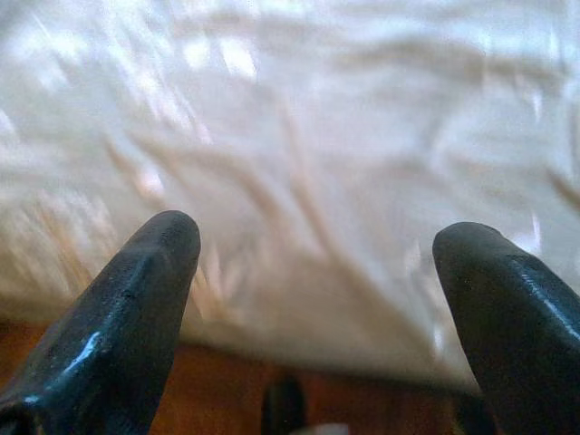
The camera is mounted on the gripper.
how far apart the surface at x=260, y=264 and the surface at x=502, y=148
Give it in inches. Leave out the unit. 9.2
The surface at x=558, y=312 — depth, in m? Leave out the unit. 0.061
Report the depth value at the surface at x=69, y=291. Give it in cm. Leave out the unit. 29.0
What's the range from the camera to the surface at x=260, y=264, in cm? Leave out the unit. 28.0
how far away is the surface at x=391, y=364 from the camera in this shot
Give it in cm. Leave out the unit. 28.9
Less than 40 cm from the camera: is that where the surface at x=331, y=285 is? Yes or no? Yes
